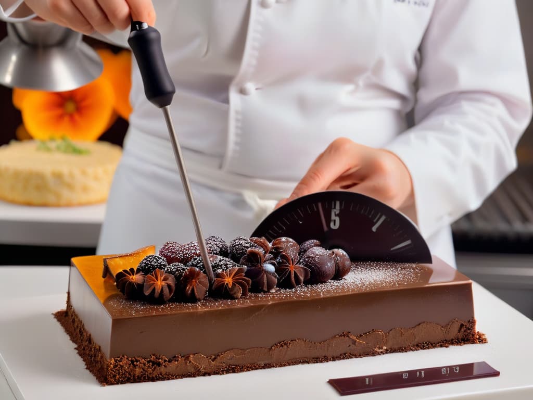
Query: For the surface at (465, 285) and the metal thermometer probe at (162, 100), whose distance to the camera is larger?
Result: the surface at (465, 285)
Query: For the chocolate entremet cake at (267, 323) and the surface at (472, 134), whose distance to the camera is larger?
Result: the surface at (472, 134)
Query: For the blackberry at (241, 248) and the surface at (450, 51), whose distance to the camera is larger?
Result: the surface at (450, 51)
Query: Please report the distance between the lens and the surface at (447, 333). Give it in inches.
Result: approx. 36 in
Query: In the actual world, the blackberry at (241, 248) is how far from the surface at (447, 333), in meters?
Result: approx. 0.18 m
